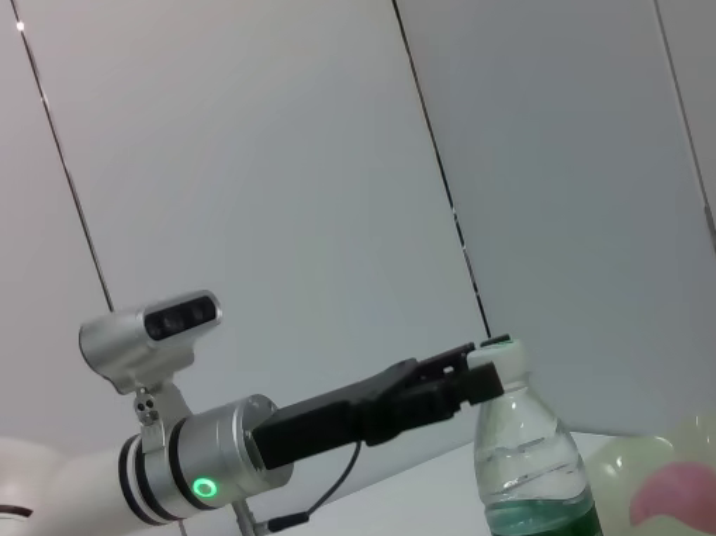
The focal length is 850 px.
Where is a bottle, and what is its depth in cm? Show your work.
Position in the image: (542, 507)
Opposite edges: (486, 510), (586, 482)
Span in pixels = √((586 − 486)² + (510 − 482)²) = 104 px
Physical span ≈ 5.6 cm
Depth = focal length × physical span ÷ span in pixels = 850 × 5.6 ÷ 104 = 45.8 cm
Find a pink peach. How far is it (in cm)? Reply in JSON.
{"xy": [682, 498], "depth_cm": 55.6}
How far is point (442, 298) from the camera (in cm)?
102.6
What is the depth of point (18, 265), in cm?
83.9
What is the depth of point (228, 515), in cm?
91.9
